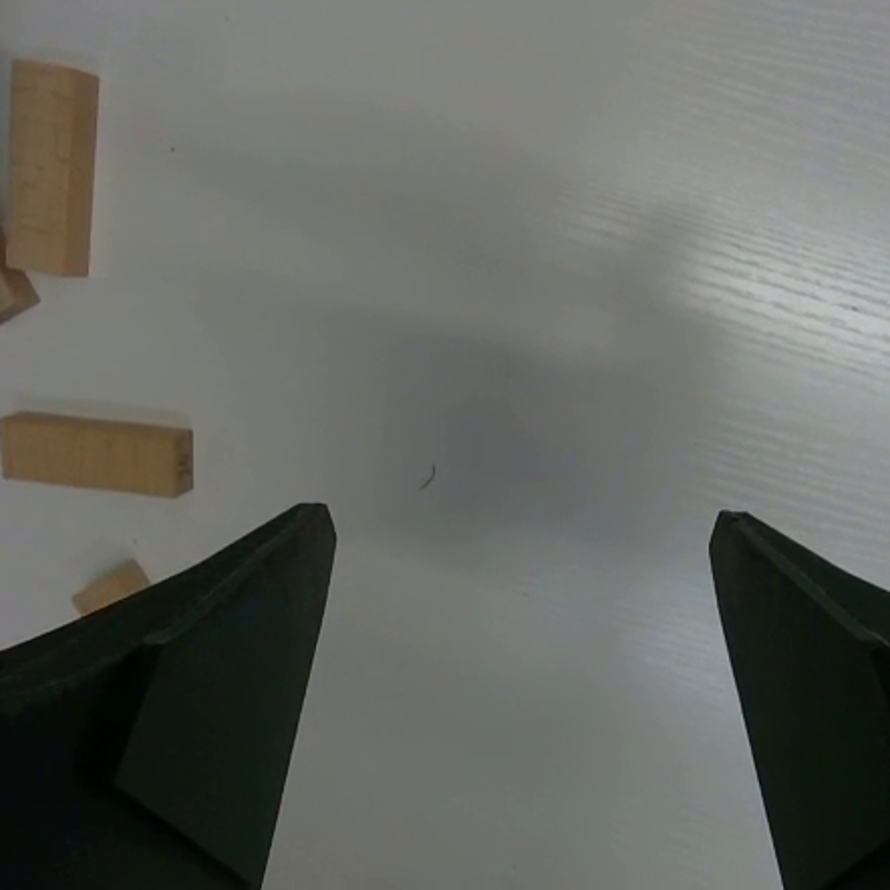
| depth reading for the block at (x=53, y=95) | 0.280 m |
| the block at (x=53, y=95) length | 0.073 m |
